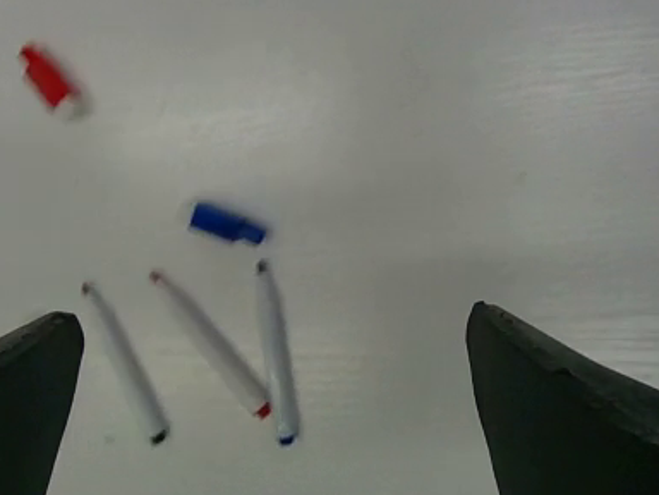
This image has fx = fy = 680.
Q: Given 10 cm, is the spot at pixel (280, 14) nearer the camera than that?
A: no
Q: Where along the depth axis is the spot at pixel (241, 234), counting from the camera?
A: about 32.2 cm
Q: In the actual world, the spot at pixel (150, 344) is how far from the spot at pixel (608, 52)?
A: about 25.0 cm
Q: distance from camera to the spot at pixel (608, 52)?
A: about 28.2 cm
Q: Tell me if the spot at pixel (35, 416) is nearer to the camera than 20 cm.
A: yes
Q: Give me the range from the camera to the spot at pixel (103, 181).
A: about 33.4 cm
